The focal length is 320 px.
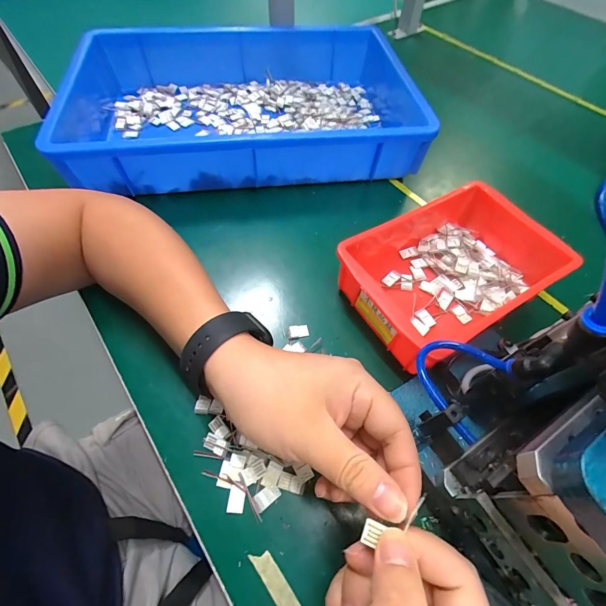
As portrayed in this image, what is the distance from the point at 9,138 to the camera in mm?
429

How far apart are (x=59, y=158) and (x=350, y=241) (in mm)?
304

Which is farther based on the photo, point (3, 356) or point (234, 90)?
point (3, 356)

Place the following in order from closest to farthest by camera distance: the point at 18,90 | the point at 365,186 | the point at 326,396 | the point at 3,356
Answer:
the point at 326,396, the point at 365,186, the point at 3,356, the point at 18,90

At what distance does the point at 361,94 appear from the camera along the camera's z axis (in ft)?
1.76

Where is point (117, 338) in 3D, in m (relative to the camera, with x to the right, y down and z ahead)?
(-0.177, 0.033, 0.309)

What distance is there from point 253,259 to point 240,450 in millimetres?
209

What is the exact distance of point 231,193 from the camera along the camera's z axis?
1.329 feet

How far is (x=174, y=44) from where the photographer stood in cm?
47.8

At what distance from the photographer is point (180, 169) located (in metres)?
0.36

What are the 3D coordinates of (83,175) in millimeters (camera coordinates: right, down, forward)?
(-241, -140, 356)

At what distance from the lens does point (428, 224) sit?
14.57 inches

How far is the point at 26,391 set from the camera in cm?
104.8

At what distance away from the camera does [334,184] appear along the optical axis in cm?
42.6

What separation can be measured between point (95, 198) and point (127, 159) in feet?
0.25

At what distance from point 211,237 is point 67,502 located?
31.1 cm

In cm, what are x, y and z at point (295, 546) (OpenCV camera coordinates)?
(-0.5, 17.3, 23.1)

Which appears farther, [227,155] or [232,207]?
[232,207]

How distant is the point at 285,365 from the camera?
0.20 meters

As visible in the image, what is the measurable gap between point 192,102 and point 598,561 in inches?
24.07

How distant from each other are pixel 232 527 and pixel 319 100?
55.8 cm

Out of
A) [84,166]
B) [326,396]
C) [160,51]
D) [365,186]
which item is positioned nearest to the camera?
[326,396]

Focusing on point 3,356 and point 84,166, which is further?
point 3,356
